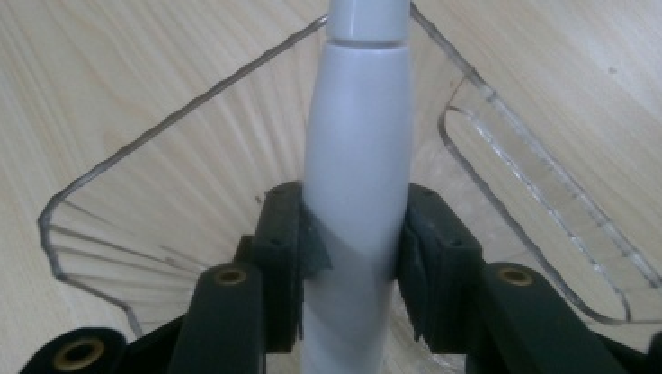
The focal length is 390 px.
Question: How far back from the lens is pixel (x=261, y=157) in metres? A rough figure will do.
Answer: 0.20 metres

Question: how far is it pixel (x=261, y=157) to the holder at (x=157, y=195)
Measure in metres. A rough figure will do.
Answer: 0.05 metres

Question: depth check: the holder at (x=157, y=195) vs pixel (x=569, y=36), which is farther
Answer: pixel (x=569, y=36)

Question: Can you tell me whether pixel (x=353, y=193) or pixel (x=60, y=173) is closer to the camera?
Answer: pixel (x=353, y=193)

Question: I'd like to know which is nearer the camera: pixel (x=101, y=337) or pixel (x=655, y=97).
Answer: pixel (x=101, y=337)

Question: How far is pixel (x=425, y=356) from me, looking through this camera in metres? A rough figure will do.
Answer: 0.17 metres

